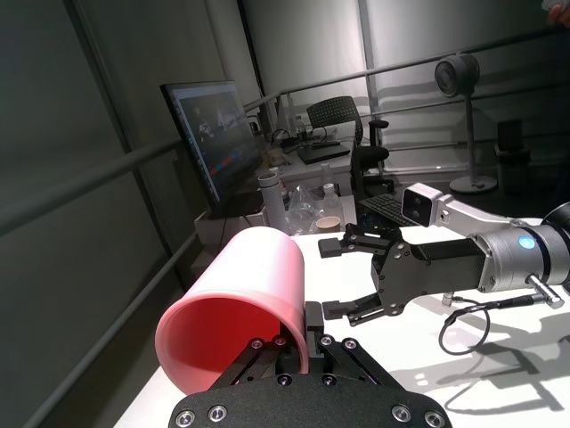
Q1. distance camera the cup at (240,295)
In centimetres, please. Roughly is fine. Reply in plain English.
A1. In camera coordinates, the cup at (240,295) has a depth of 13 centimetres.

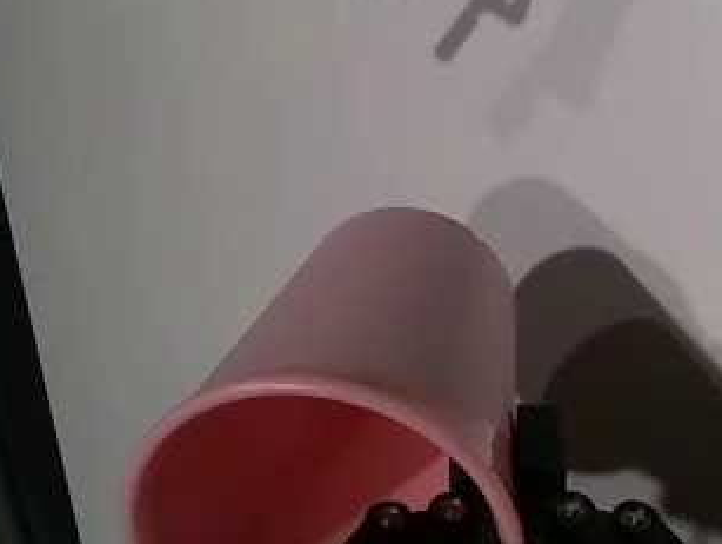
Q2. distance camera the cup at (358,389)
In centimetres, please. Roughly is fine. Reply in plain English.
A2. In camera coordinates, the cup at (358,389) has a depth of 14 centimetres.

